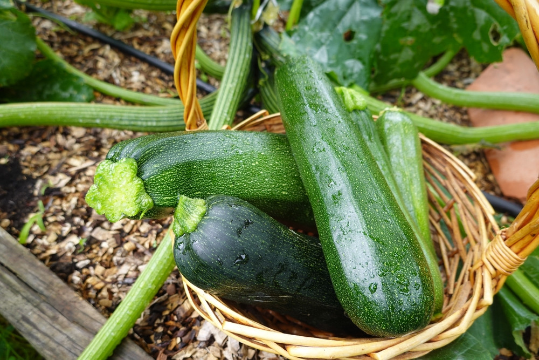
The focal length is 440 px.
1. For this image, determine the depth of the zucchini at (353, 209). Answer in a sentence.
The distance between the lens and the zucchini at (353, 209) is 32.4 cm.
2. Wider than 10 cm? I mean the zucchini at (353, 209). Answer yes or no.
no
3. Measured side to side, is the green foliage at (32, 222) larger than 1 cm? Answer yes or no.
yes
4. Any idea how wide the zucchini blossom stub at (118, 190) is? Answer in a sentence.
Width-wise, the zucchini blossom stub at (118, 190) comes in at 5.0 cm.
